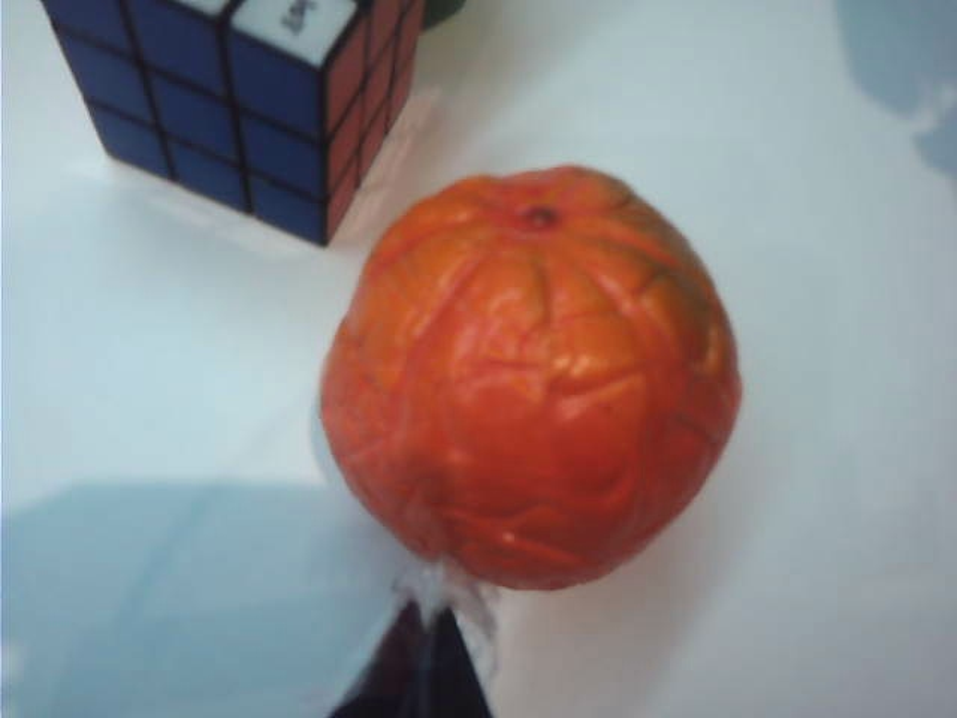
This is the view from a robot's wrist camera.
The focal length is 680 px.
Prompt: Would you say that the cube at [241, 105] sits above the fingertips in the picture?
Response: yes

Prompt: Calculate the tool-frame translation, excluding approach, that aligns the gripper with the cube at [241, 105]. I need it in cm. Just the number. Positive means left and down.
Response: +4, -6

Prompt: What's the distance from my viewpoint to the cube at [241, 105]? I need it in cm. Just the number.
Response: 13

